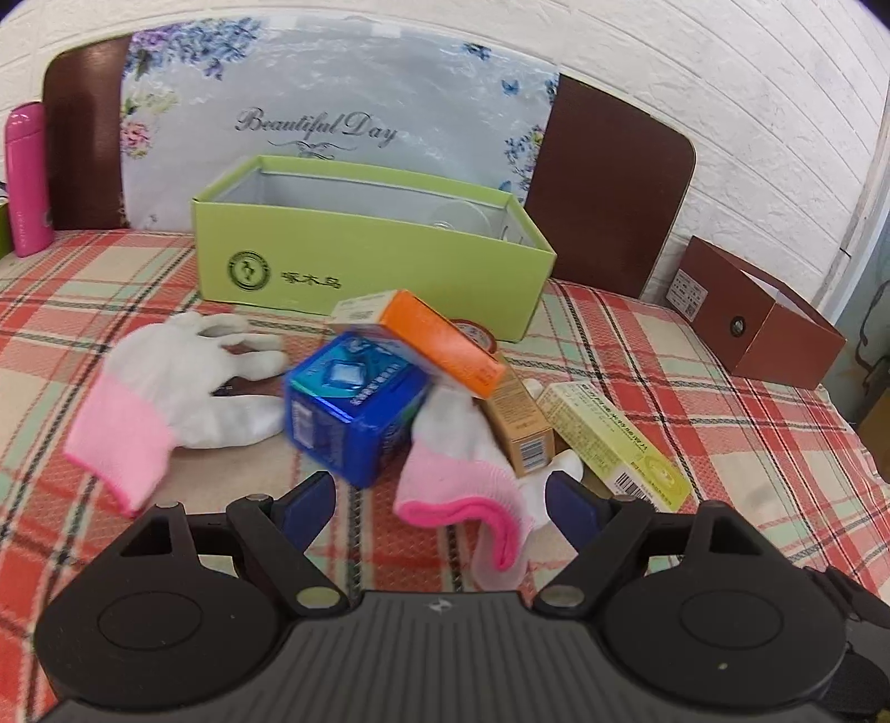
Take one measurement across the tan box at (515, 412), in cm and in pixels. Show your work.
Physical span: about 2.7 cm
Edges: (492, 427), (534, 402)
Span in the image = sqrt((534 - 492)^2 + (427 - 402)^2) = 49 px
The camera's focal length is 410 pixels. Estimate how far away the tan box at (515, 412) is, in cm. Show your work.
Depth = focal length * physical span / span in the image = 410 * 2.7 / 49 = 22.6 cm
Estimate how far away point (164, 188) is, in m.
0.366
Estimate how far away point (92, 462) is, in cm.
16.1
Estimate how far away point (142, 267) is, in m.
0.317
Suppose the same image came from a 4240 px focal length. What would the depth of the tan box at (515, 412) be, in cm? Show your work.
Depth = focal length * physical span / span in the image = 4240 * 2.7 / 49 = 233.6 cm
